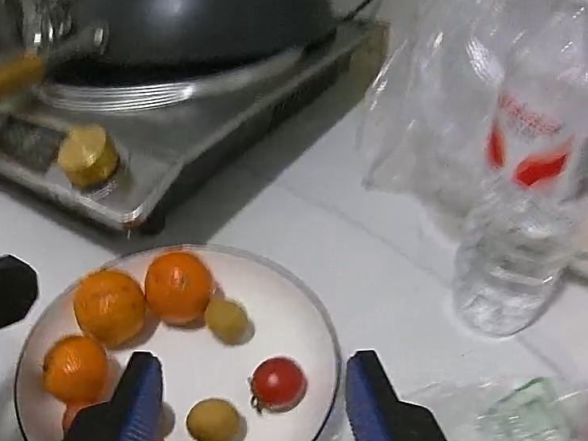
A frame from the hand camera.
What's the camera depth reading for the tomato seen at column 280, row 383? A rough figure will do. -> 9 inches
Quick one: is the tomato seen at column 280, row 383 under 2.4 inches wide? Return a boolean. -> true
